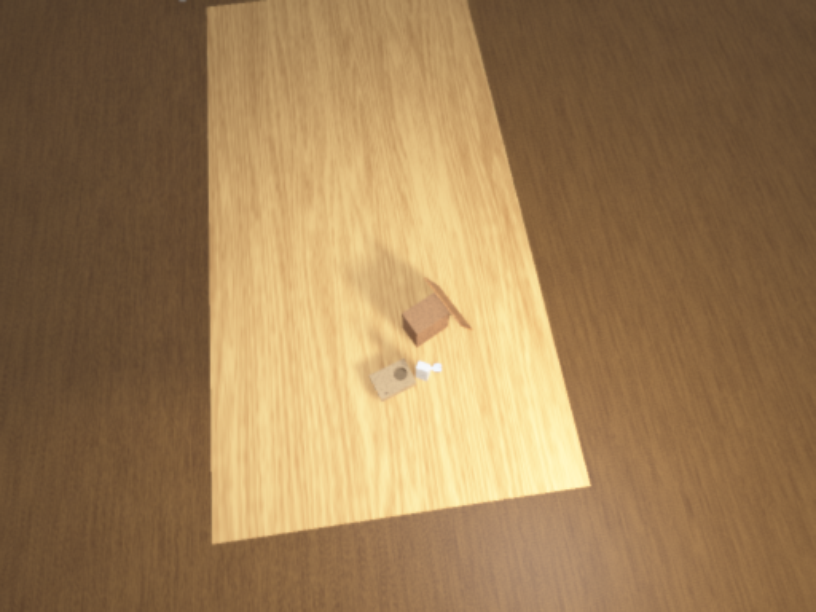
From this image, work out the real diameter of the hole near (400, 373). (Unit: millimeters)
31

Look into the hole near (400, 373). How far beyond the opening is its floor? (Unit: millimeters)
26

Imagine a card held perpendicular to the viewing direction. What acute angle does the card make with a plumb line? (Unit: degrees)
69

